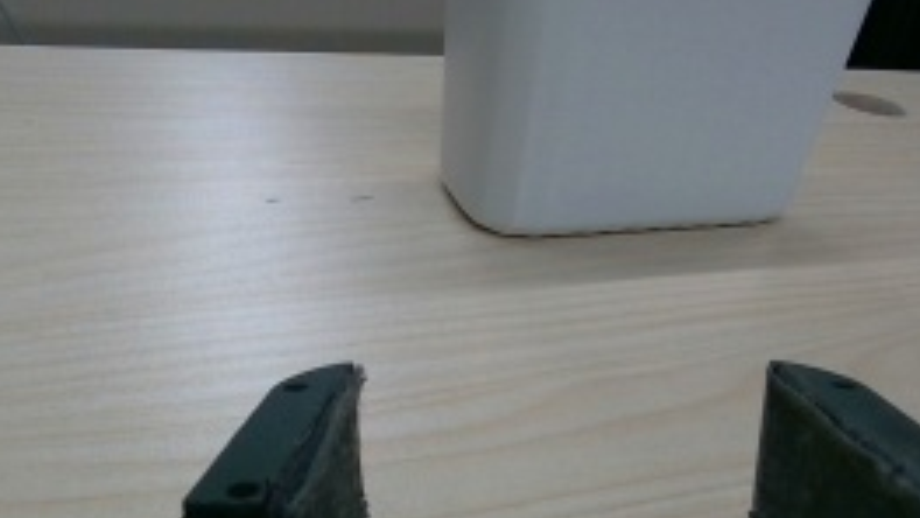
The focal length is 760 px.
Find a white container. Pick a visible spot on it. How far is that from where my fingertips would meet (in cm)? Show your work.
Where the fingertips would meet: at (564, 411), depth ≈ 11.4 cm
White container: at (645, 54), depth ≈ 24.6 cm
Ahead = object depth − fingertip depth = 24.6 − 11.4 = 13.2 cm
Right of the fingertips ≈ 3.8 cm
Down from the fingertips ≈ -10.7 cm
Straight-line distance = √(ahead² + right² + down²) = √(13.2² + 3.8² + (-10.7)²) = 17.4 cm
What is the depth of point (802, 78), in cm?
27.3
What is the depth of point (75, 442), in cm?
17.2
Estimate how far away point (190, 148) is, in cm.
31.5
